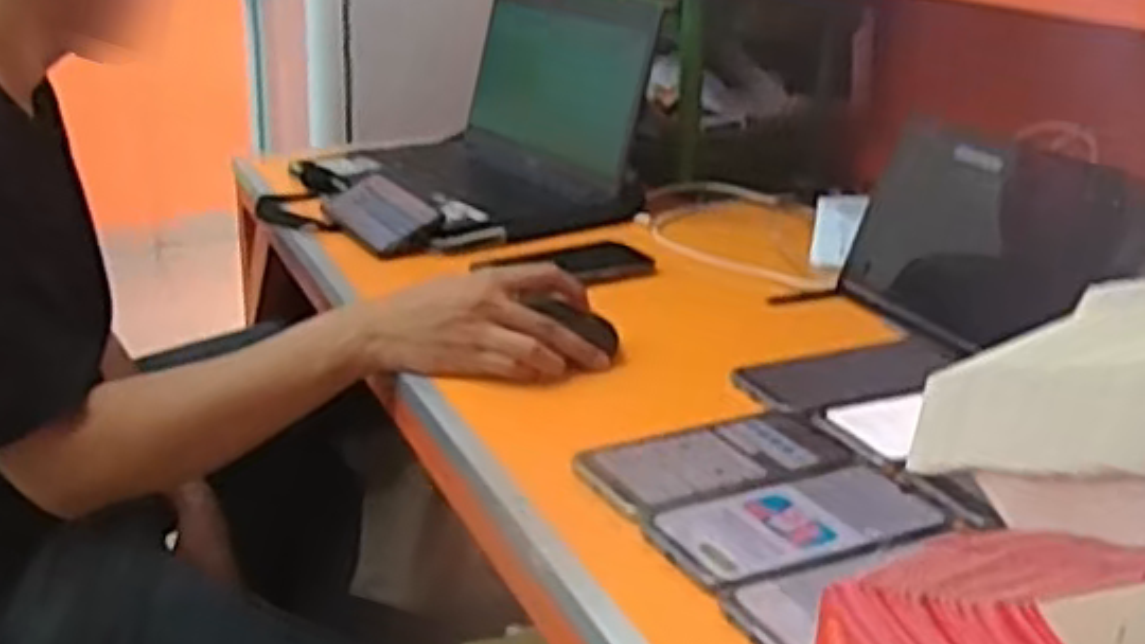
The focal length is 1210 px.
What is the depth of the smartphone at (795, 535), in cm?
70.2
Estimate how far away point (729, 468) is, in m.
0.775
